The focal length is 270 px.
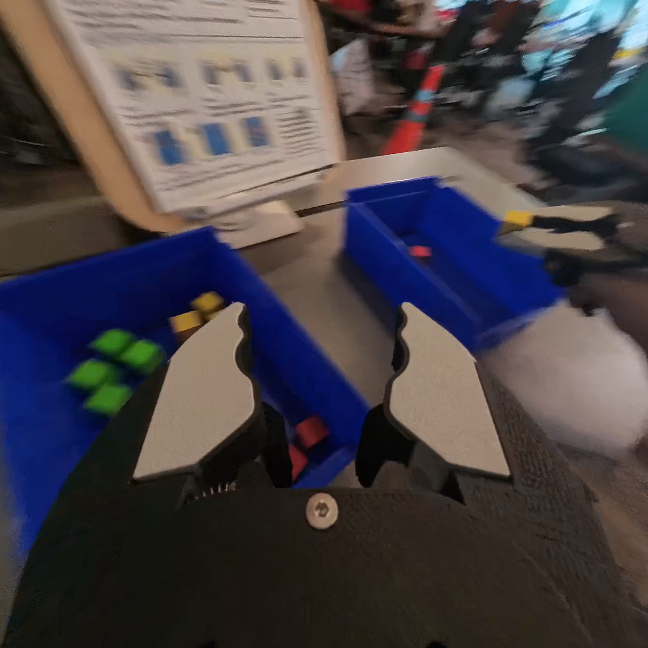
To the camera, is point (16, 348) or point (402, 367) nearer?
point (402, 367)

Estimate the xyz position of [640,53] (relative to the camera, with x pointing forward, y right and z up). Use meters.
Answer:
(3.221, 3.745, 3.209)

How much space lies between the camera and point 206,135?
32.0cm

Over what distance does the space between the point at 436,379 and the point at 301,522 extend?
0.054 metres

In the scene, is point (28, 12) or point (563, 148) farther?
point (563, 148)

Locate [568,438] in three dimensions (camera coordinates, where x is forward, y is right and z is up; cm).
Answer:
(33.7, 30.3, -14.2)

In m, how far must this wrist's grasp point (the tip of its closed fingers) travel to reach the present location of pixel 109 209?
0.523

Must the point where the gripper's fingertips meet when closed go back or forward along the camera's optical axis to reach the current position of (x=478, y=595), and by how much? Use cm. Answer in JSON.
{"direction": "back", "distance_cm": 10.3}

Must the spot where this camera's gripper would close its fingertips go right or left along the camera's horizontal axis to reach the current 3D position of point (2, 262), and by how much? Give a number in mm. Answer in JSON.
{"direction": "left", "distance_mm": 437}

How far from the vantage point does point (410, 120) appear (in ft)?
6.107

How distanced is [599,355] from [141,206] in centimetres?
67.0

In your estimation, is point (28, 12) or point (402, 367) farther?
point (28, 12)

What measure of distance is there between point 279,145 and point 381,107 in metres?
3.800

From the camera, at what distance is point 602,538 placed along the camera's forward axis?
4.9 cm

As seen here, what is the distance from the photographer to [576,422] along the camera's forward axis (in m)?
0.352

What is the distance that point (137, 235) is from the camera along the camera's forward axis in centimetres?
43.7

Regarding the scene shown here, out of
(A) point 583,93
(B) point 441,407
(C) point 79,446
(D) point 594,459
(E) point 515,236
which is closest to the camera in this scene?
(B) point 441,407

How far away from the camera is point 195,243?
321mm

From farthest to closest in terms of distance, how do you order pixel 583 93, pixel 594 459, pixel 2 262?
pixel 583 93, pixel 2 262, pixel 594 459

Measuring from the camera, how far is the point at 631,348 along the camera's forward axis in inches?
17.62

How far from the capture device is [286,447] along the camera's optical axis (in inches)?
10.52

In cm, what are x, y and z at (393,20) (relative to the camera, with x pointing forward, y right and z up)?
(209.8, 53.5, 234.5)

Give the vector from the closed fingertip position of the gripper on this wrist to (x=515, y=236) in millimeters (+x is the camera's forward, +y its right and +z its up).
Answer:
(160, 215, 88)

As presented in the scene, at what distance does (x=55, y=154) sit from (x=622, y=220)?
2.721 m

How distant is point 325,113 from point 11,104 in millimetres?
2399

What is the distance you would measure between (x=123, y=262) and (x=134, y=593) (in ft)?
1.058

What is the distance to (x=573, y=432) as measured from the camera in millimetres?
343
